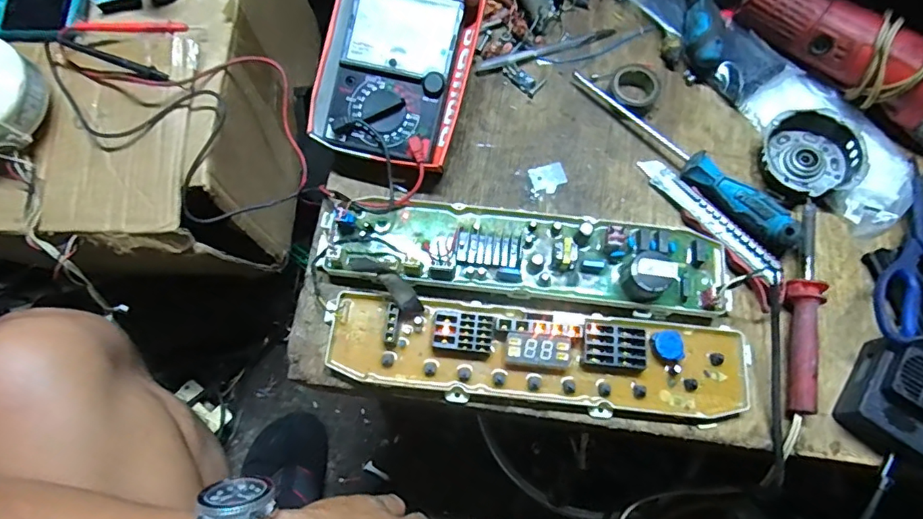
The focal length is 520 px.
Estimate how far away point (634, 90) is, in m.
0.492
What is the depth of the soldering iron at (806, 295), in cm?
43.2
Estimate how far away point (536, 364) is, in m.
0.408
